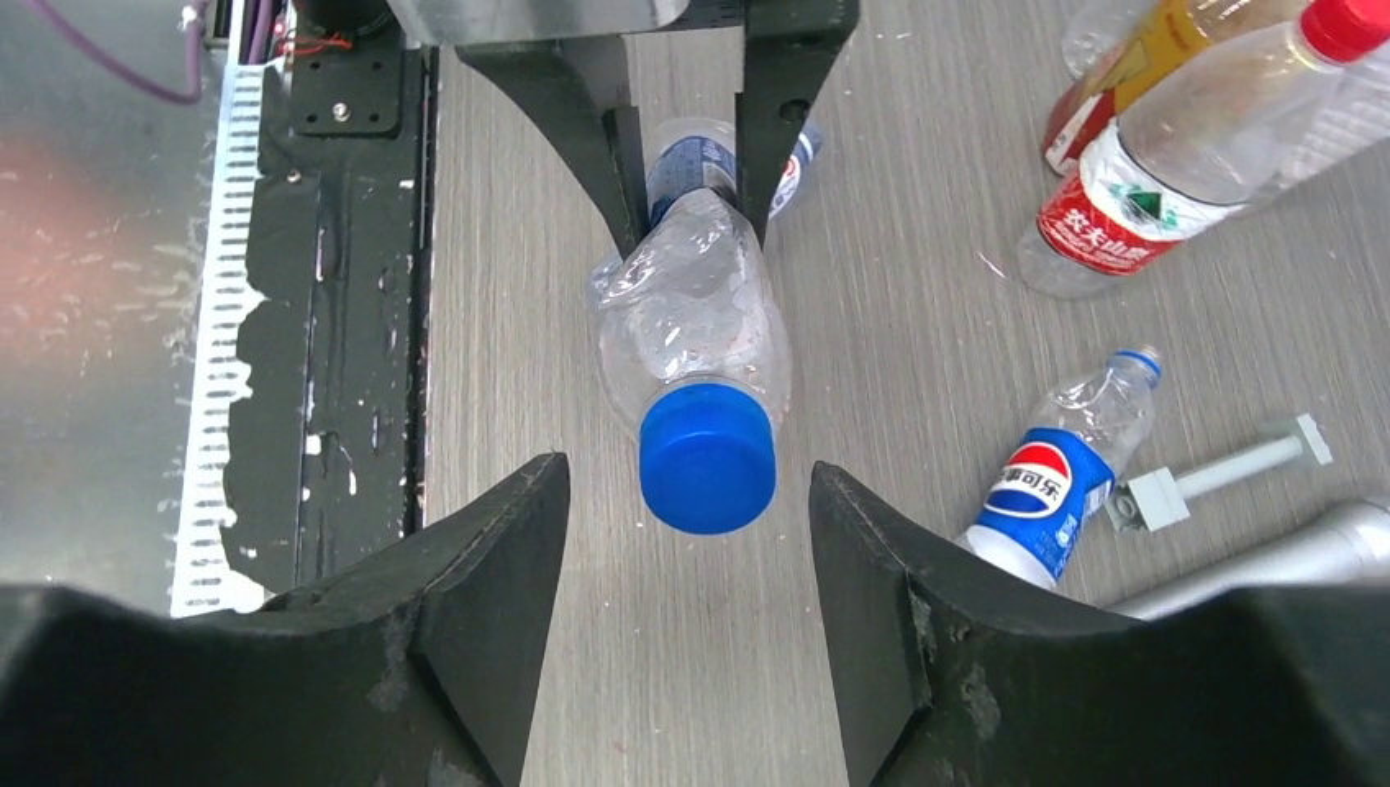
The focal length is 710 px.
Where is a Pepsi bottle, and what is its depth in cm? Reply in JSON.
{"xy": [1092, 418], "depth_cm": 42.2}
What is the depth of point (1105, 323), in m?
0.479
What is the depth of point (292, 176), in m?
0.456
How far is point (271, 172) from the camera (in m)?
0.457
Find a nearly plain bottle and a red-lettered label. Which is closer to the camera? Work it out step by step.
Nearly plain bottle: pixel (1179, 163), depth ≈ 34.5 cm
Red-lettered label: pixel (1084, 233), depth ≈ 41.4 cm
Comparison: 34.5 < 41.4
Answer: nearly plain bottle
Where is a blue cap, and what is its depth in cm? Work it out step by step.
Position in the image: (707, 463)
Edge pixels: (707, 384), (707, 533)
Size in the image = 533 - 384 = 149 px
Real size ≈ 3.4 cm
Distance = focal length * real size / size in the image = 710 * 3.4 / 149 = 16.2 cm
